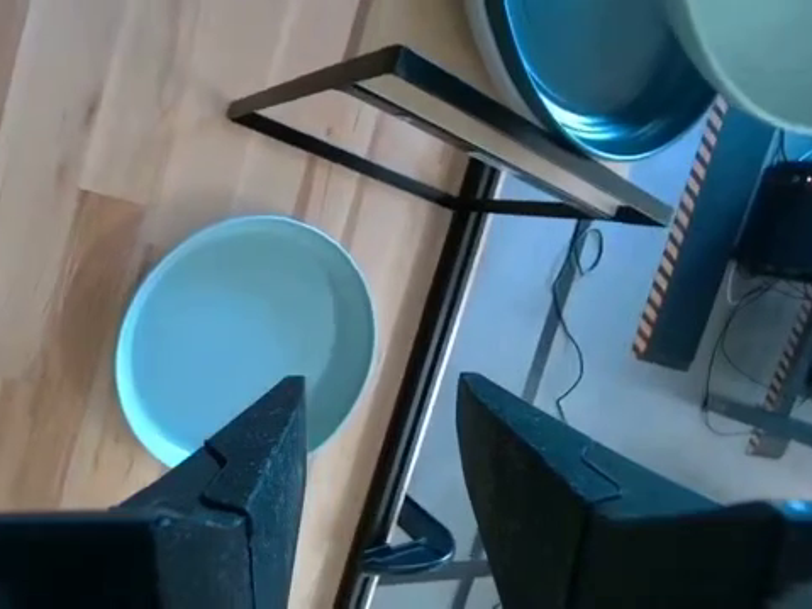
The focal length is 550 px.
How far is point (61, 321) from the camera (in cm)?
32.5
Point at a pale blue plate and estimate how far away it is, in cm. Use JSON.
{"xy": [250, 312], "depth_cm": 38.5}
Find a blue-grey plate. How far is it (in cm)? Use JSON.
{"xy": [592, 63], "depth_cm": 26.3}
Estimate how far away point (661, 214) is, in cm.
29.6
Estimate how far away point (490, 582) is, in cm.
209.1
